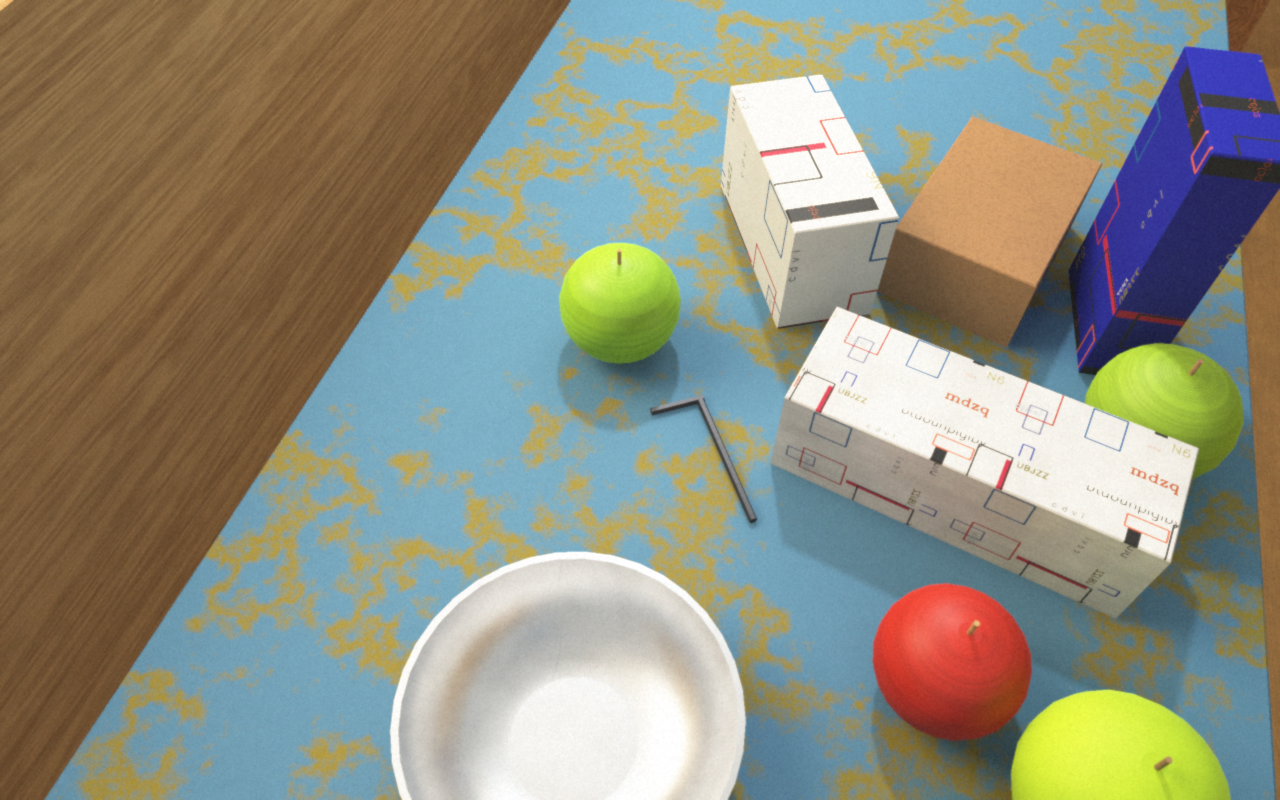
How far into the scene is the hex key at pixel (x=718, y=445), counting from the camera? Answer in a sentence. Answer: From the lens, the hex key at pixel (x=718, y=445) is about 21.2 inches away.
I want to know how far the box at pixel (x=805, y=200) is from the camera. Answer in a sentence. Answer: As far as I can tell, the box at pixel (x=805, y=200) is 21.4 inches from the camera.
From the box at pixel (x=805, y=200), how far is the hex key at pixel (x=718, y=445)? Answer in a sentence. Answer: The straight-line distance between the box at pixel (x=805, y=200) and the hex key at pixel (x=718, y=445) is 5.8 inches.
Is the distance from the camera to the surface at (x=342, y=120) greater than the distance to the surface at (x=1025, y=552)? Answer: Yes.
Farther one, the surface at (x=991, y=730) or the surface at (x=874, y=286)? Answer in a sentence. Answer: Of the surface at (x=991, y=730) and the surface at (x=874, y=286), the one farther from the camera is the surface at (x=874, y=286).
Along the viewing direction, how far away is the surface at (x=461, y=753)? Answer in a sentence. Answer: The distance between the lens and the surface at (x=461, y=753) is 17.0 inches.
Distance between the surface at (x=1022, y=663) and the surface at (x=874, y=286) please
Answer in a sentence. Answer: The estimated distance from the surface at (x=874, y=286) to the surface at (x=1022, y=663) is 9.7 inches.
